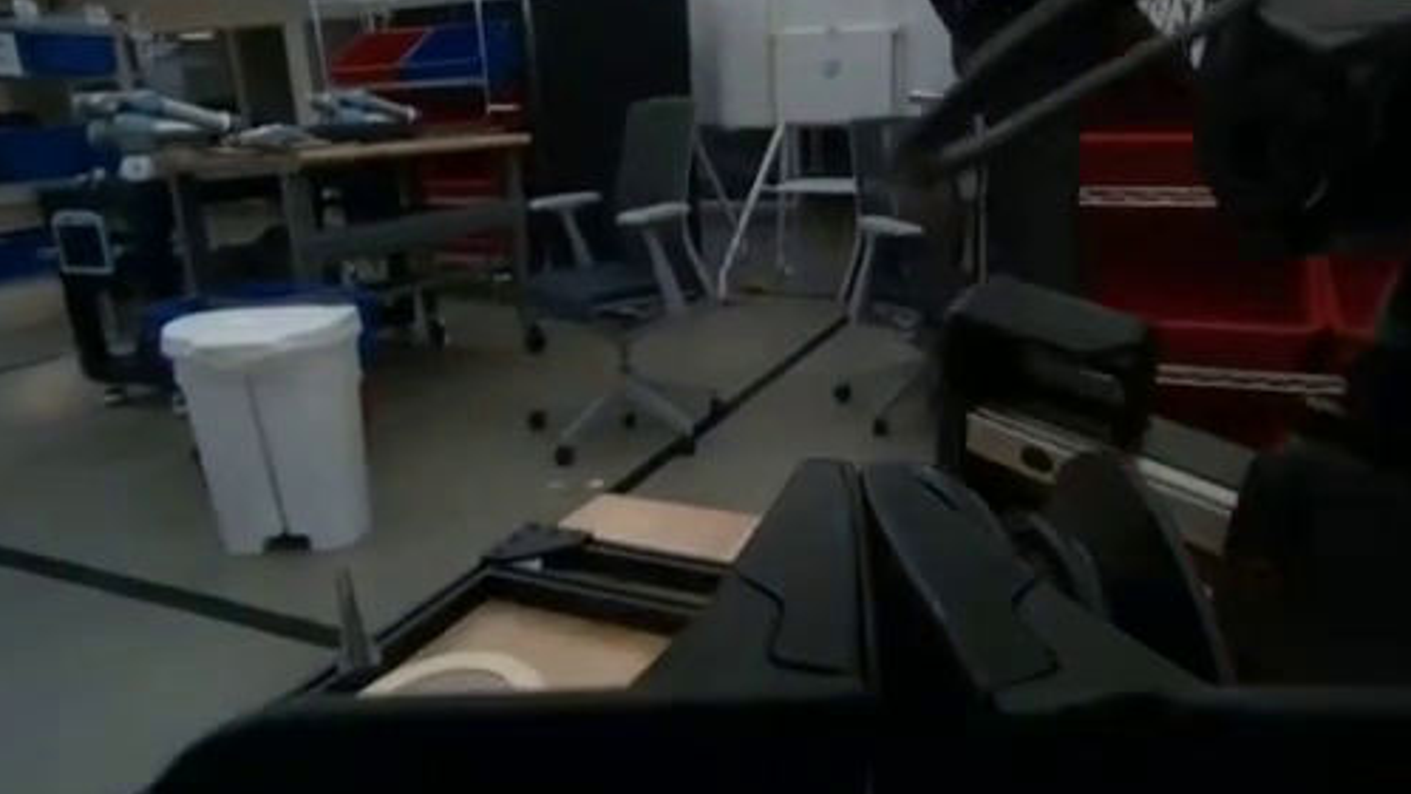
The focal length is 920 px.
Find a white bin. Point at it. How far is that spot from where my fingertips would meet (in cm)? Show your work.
Where the fingertips would meet: pixel (875, 508), depth ≈ 11.0 cm
White bin: pixel (276, 421), depth ≈ 227.8 cm
Forward = object depth - fingertip depth = 227.8 - 11.0 = 216.8 cm
Right of the fingertips ≈ -129.6 cm
Down from the fingertips ≈ 16.2 cm
Straight-line distance = √(forward² + right² + down²) = √(216.8² + (-129.6)² + 16.2²) = 253.1 cm
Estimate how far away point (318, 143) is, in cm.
328.8
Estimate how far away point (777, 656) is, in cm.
6.2
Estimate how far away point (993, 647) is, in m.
0.064
